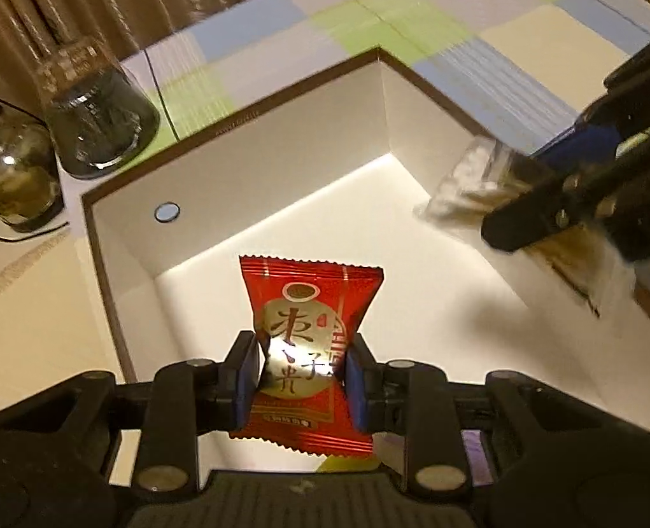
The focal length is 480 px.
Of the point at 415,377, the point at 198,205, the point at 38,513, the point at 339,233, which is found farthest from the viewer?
the point at 339,233

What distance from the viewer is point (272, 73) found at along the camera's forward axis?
0.503 meters

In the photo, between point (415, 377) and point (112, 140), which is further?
point (112, 140)

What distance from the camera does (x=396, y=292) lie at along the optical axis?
1.132 ft

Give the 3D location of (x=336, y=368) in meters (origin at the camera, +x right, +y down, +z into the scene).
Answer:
(0.004, 0.031, 0.139)

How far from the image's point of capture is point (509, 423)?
0.074 metres

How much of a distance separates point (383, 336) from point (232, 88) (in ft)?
1.093

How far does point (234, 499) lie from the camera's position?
0.058 meters

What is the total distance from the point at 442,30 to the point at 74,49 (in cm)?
43.5

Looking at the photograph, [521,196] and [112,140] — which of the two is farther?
[112,140]

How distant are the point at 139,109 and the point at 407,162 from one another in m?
0.285

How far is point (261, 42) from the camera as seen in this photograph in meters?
0.539

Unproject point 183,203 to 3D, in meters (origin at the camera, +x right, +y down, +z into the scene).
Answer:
(-0.106, -0.044, 0.342)

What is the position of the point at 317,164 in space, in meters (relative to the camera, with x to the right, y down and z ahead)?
(-0.006, -0.081, 0.379)

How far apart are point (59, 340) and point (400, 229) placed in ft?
1.947

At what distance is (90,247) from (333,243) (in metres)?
0.186

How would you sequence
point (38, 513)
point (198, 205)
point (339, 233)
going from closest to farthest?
point (38, 513) < point (198, 205) < point (339, 233)

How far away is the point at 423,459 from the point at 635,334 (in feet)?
0.683

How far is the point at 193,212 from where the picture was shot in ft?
1.156

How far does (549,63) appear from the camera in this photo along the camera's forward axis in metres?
0.445

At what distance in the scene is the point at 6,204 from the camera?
825mm

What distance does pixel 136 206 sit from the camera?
0.321 m
